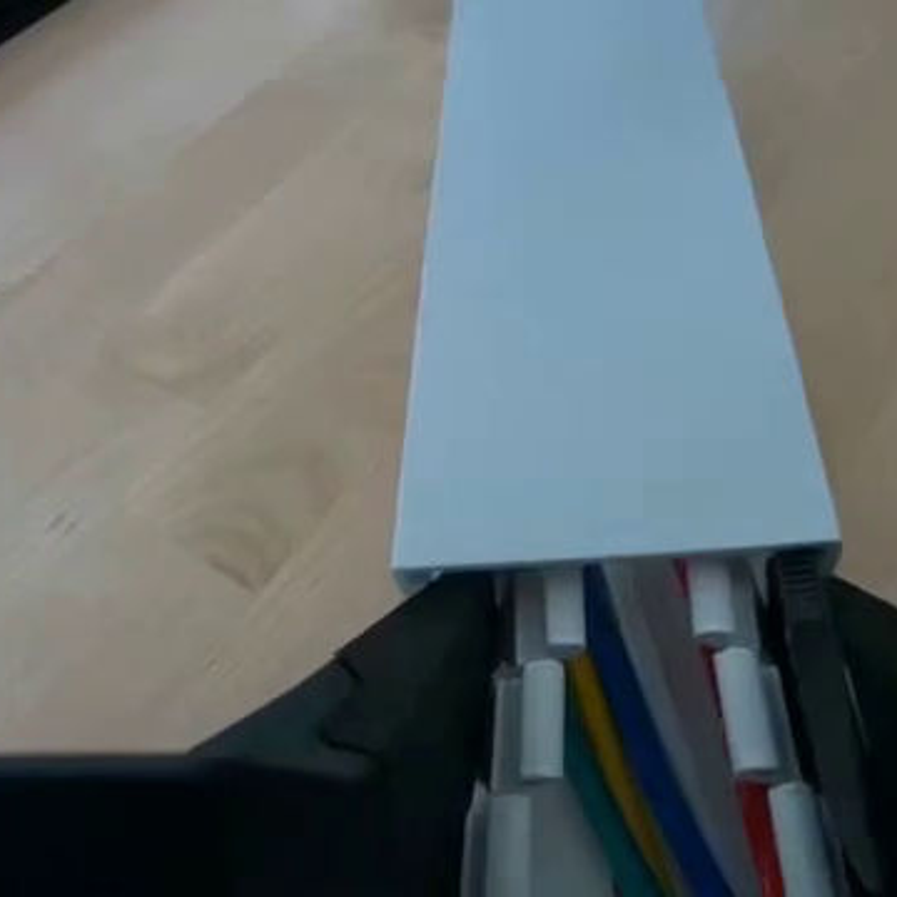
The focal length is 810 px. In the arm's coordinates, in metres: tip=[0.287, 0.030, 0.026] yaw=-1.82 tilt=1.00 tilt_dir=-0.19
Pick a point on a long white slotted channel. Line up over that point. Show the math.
Long white slotted channel: pixel (614, 297)
Going straight down, the gripper lands at: (644, 596)
Gap right in the picture ≈ -0.002 m
Gap up in the picture ≈ 0.041 m
Picture right, in the arm's axes = (cos(yaw), sin(yaw)) = (cos(-1.82), sin(-1.82)) = (-0.247, -0.969)
Picture up, in the arm's axes = (-sin(yaw), cos(yaw)) = (0.969, -0.247)
Move = gap right × picture right + gap up × picture up = -0.002 × (-0.247, -0.969) + 0.041 × (0.969, -0.247) = (0.040, -0.008) m
Target = tip + move = (0.287, 0.030) + (0.040, -0.008) = (0.327, 0.022) m
Distance to move = √(0.040² + (-0.008)²) = 0.041 m
Lined up already (within 0.02 m)? 0.041 ≥ 0.02, so no
